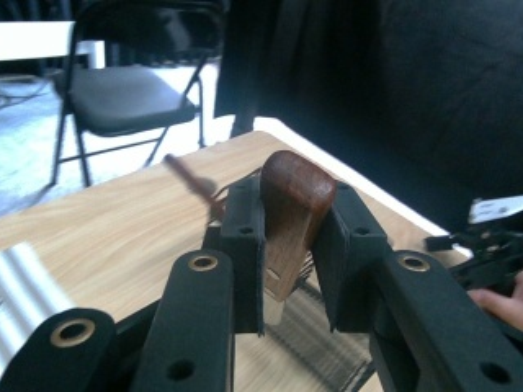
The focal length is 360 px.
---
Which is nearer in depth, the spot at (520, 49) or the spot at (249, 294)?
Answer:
The spot at (249, 294)
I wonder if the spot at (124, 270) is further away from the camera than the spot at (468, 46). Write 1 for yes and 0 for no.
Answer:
0
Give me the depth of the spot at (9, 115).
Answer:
Roughly 1.613 meters
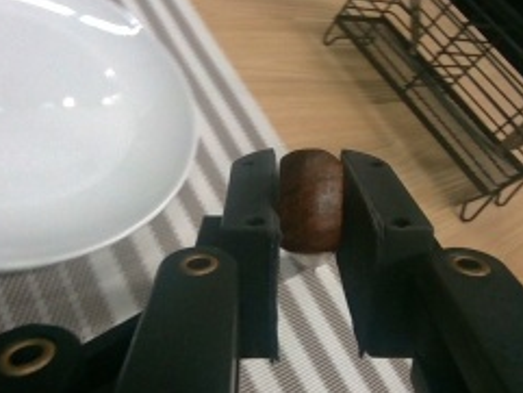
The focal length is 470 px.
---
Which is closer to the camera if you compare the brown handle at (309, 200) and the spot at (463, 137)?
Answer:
The brown handle at (309, 200)
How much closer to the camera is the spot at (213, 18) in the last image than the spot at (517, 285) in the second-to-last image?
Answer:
0.062 meters
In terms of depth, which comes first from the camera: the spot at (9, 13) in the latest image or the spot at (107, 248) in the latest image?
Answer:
The spot at (107, 248) in the latest image
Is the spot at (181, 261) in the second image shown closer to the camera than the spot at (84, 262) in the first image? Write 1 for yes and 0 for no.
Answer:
1
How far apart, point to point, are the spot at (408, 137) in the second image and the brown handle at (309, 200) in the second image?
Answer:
Roughly 0.335 meters
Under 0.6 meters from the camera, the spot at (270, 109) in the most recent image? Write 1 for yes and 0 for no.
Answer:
1
